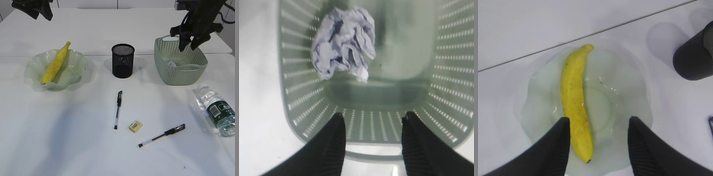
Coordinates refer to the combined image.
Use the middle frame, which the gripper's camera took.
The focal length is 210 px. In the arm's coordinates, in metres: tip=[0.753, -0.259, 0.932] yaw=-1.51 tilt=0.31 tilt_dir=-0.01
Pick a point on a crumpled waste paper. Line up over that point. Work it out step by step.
Crumpled waste paper: pixel (344, 43)
Where the gripper would land: (368, 83)
Error right in the image ≈ -0.025 m
Error up in the image ≈ 0.046 m
Image right, in the arm's axes = (cos(yaw), sin(yaw)) = (cos(-1.51), sin(-1.51)) = (0.061, -0.998)
Image up, in the arm's axes = (-sin(yaw), cos(yaw)) = (0.998, 0.061)
Move = error right · image right + error up · image up = -0.025 · (0.061, -0.998) + 0.046 · (0.998, 0.061) = (0.044, 0.028) m
New position = tip + move = (0.753, -0.259) + (0.044, 0.028) = (0.797, -0.231) m
Length of the move = √(0.044² + 0.028²) = 0.052 m
Lined up before the move (within 0.02 m)? 0.052 ≥ 0.02, so no
